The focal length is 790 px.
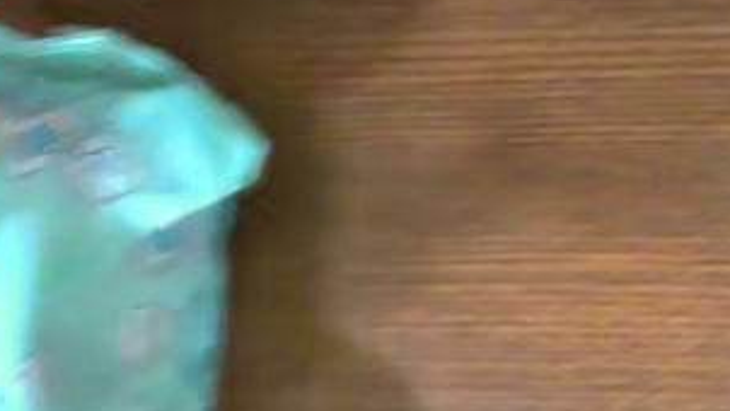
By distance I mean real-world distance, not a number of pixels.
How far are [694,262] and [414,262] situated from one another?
0.194 feet

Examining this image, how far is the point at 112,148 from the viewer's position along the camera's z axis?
140mm

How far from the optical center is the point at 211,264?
0.17 meters

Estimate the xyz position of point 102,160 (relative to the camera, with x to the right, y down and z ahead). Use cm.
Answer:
(-4.2, -0.7, 14.0)

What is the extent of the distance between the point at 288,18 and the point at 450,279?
0.216 feet

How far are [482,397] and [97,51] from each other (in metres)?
0.10

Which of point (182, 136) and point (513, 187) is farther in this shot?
point (513, 187)

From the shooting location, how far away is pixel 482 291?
166 mm

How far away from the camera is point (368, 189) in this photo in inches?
6.81

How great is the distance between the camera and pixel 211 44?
183mm

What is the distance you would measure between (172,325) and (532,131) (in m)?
0.08

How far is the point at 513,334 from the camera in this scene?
0.536ft

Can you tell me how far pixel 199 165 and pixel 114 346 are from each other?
3.6 cm

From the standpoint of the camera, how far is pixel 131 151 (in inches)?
5.51

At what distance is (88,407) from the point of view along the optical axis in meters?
0.14

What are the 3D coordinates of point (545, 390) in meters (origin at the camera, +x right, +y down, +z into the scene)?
(0.038, 0.039, 0.161)

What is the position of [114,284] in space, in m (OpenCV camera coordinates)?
(-0.042, 0.014, 0.145)

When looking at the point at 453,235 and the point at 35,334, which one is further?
the point at 453,235

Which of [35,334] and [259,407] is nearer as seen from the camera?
[35,334]

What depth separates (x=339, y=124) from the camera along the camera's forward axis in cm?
17.5

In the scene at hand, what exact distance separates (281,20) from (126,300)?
0.07m
